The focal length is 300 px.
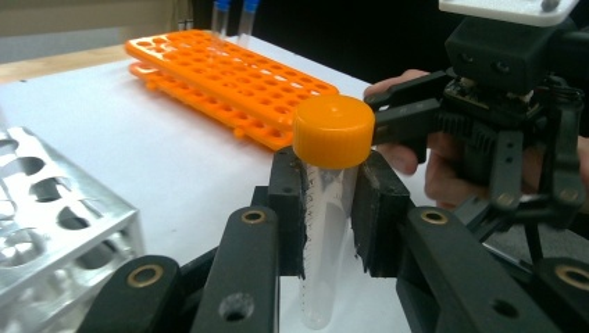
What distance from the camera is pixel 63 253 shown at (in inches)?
4.79

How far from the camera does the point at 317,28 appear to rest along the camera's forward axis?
114.8 centimetres

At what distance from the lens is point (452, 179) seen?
203 mm

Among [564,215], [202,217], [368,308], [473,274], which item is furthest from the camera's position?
[202,217]

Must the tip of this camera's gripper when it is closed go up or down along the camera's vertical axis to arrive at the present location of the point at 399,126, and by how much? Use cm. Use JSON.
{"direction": "up", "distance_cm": 2.6}

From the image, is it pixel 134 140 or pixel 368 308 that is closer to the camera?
pixel 368 308

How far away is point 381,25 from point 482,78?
3.064ft

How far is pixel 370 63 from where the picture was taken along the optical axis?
1.065 m

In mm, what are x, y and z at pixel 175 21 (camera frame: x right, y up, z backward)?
(-672, 823, -1697)

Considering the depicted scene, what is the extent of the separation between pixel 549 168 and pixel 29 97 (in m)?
0.445

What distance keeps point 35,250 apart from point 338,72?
502mm

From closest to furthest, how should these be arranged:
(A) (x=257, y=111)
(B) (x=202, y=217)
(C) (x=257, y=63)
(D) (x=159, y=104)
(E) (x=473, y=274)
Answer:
(E) (x=473, y=274) < (B) (x=202, y=217) < (A) (x=257, y=111) < (D) (x=159, y=104) < (C) (x=257, y=63)

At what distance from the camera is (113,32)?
1.511 m

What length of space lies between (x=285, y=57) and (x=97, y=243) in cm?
48.5

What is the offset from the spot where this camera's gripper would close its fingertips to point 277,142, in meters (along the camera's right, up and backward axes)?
(-0.027, 0.027, -0.196)

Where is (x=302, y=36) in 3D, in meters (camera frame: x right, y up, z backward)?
(0.031, 0.520, -1.204)

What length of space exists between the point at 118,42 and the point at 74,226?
1.778 metres

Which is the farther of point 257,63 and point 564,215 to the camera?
point 257,63

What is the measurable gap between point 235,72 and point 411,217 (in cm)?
31.6

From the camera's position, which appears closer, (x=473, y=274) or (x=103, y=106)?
(x=473, y=274)

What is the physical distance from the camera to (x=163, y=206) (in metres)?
0.242

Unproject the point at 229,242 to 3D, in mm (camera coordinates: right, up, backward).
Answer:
(-14, -16, -64)

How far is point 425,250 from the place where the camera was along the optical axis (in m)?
0.064

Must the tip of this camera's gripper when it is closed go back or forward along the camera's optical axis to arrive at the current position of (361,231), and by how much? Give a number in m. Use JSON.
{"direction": "back", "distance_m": 0.021}

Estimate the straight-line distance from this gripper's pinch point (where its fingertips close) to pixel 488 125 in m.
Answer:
0.119

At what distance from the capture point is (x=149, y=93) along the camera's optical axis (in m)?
0.371

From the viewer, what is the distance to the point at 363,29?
103.3 centimetres
